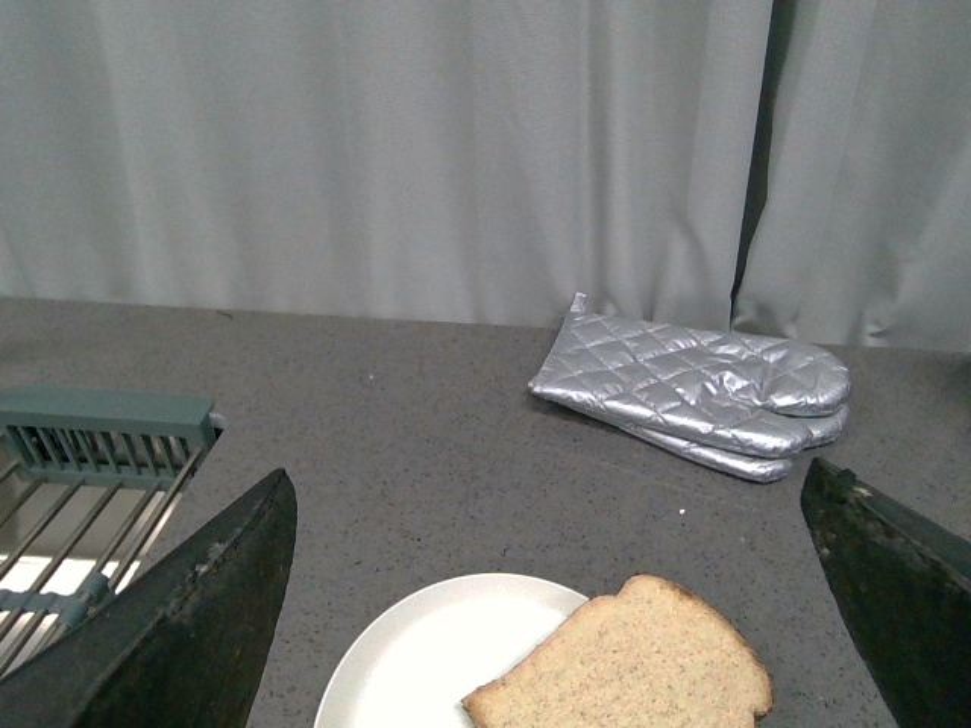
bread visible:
yes
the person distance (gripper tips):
not in view
